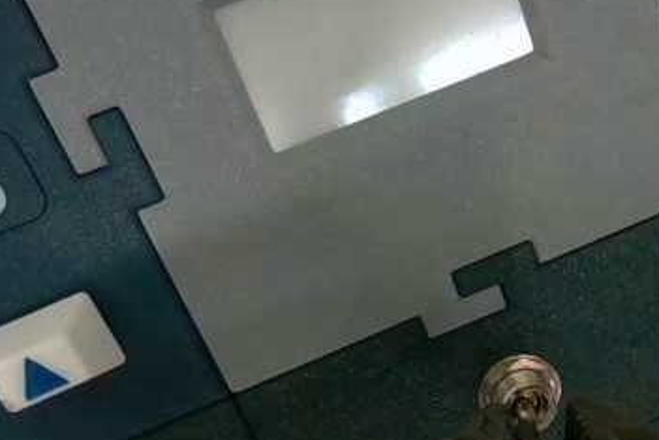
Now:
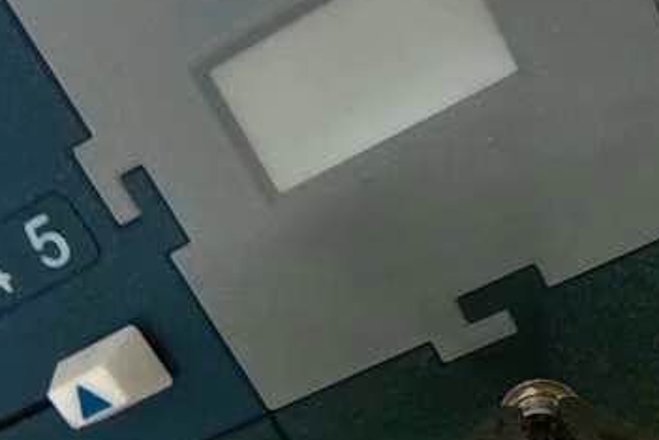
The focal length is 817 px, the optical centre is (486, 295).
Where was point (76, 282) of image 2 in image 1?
[6, 240]
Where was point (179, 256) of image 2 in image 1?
[149, 215]
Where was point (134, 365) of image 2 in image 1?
[91, 336]
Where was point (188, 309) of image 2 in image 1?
[150, 276]
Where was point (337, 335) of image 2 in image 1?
[320, 308]
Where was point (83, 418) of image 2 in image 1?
[27, 398]
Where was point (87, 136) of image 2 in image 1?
[52, 66]
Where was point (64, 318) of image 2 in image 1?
out of view
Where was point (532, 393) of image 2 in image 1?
[517, 368]
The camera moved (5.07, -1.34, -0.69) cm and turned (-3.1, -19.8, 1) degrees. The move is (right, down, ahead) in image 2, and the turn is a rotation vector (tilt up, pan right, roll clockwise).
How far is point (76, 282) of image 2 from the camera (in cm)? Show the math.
In image 1: (6, 240)
Lens distortion: small
Corrected for the turn = (6, 240) rotated by (3.1, 19.8, -1) degrees = (330, 210)
Shift in x = 330 - 76 = 254 px
Pixels from centre = 330 - 486 = -156 px
Depth = (focal length * move right - pixels from centre * move ahead) / shift = (817 * 5.07 - (-156) * (-0.69)) / 254 = (4142.19 - 107.64) / 254 = 4034.55 / 254 = 15.9 cm
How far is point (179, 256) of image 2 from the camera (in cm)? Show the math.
In image 1: (149, 215)
Lens distortion: small
Corrected for the turn = (149, 215) rotated by (3.1, 19.8, -1) degrees = (446, 181)
Shift in x = 446 - 179 = 267 px
Pixels from centre = 446 - 486 = -40 px
Depth = (focal length * move right - pixels from centre * move ahead) / shift = (817 * 5.07 - (-40) * (-0.69)) / 267 = (4142.19 - 27.6) / 267 = 4114.59 / 267 = 15.4 cm
